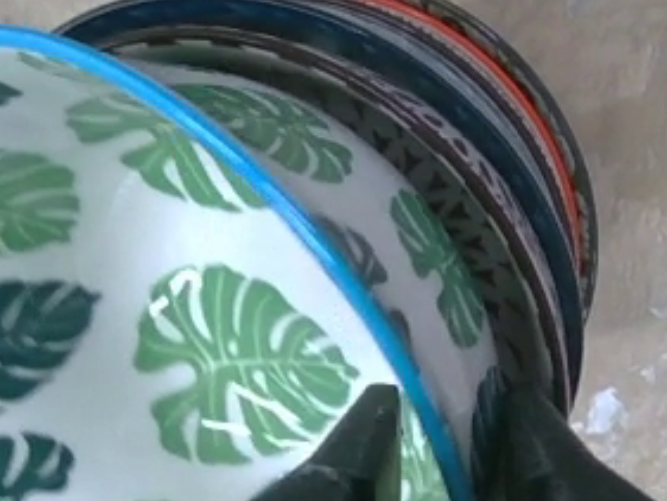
How far does the spot at (162, 98) lie from the point of view of this shot? Give it in cm. Leave out the unit. 11.3
Estimate how far the spot at (502, 376) lies from the spot at (202, 217) in the physical scene. Give it in cm. Leave out the unit. 7.3
Looking at this photo, what's the depth of the spot at (502, 376)? Give it in cm. Leave out the unit. 13.2
From where the camera stands, is the spot at (202, 217) or the spot at (663, 264) closer? spot at (202, 217)
Can you estimate how far the spot at (98, 188) is from the spot at (380, 459)? Give it in cm. Leave out the unit. 8.5
Calculate the distance from the spot at (162, 98) to the spot at (364, 15). Give it in cm. Leave out the unit. 4.8
Tell me how far into the scene the spot at (364, 15) sits, measured from the camera. Give it in cm. Leave out the unit. 14.9
When you look at this photo, can you tell me which of the two, the spot at (380, 459) or the spot at (98, 188), is positioned farther away from the camera that took it? spot at (98, 188)
